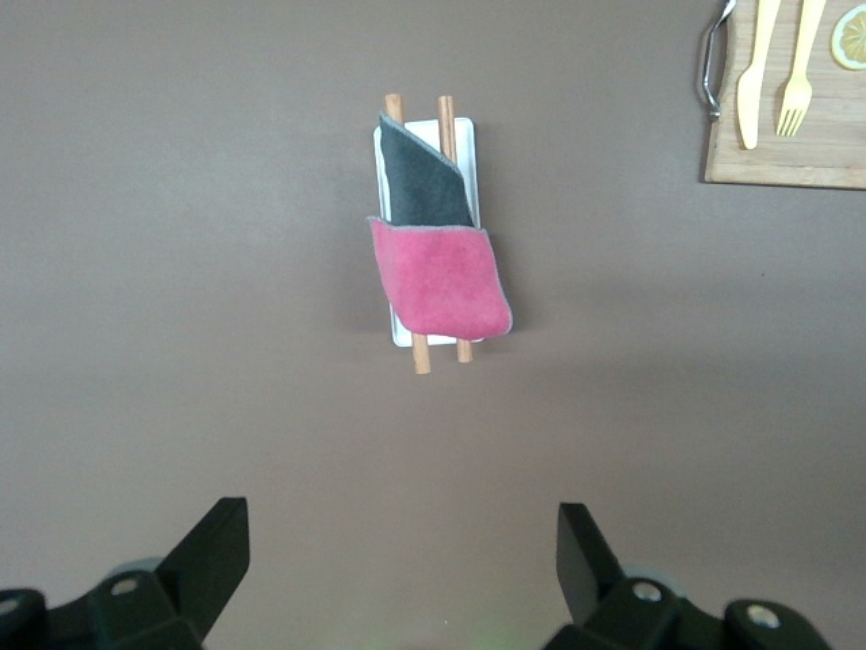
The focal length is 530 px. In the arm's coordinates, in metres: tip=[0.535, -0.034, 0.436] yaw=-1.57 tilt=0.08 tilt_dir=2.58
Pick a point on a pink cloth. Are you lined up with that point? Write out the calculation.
Pink cloth: at (437, 270)
Spot straight below the gripper: (444, 326)
Error right in the picture ≈ -0.001 m
Error up in the picture ≈ 0.069 m
Picture right, in the arm's axes = (cos(yaw), sin(yaw)) = (cos(-1.57), sin(-1.57)) = (0.001, -1.000)
Picture up, in the arm's axes = (-sin(yaw), cos(yaw)) = (1.000, 0.001)
Move = error right × picture right + error up × picture up = -0.001 × (0.001, -1.000) + 0.069 × (1.000, 0.001) = (0.069, 0.001) m
Target = tip + move = (0.535, -0.034) + (0.069, 0.001) = (0.604, -0.033) m
Distance to move = √(0.069² + 0.001²) = 0.069 m
Lined up (within 0.02 m)? 0.069 ≥ 0.02, so no
